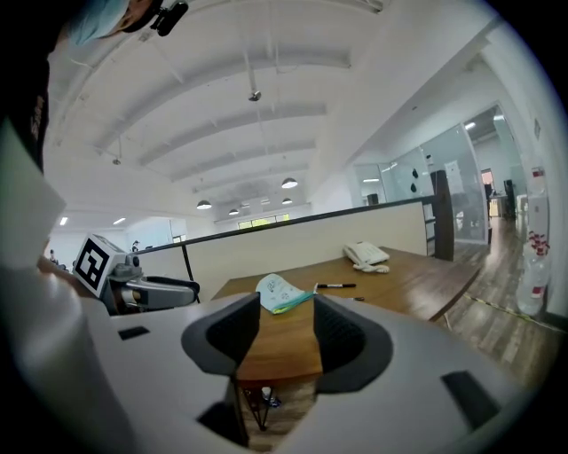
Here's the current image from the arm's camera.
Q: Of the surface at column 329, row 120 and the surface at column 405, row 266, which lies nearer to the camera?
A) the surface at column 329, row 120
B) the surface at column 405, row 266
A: B)
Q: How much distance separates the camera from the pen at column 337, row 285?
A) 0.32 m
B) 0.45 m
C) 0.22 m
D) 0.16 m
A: B)
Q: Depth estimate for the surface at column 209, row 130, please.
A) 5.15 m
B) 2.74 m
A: B)
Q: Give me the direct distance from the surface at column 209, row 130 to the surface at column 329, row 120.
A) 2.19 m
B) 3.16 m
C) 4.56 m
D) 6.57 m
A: B)
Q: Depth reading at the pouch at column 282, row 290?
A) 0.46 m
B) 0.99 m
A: A)
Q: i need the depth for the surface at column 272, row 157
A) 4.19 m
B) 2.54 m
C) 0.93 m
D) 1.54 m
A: A)
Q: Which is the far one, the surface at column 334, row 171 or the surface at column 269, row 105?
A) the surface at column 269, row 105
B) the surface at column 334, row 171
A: B)
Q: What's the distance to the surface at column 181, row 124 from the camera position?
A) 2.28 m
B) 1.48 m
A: A)
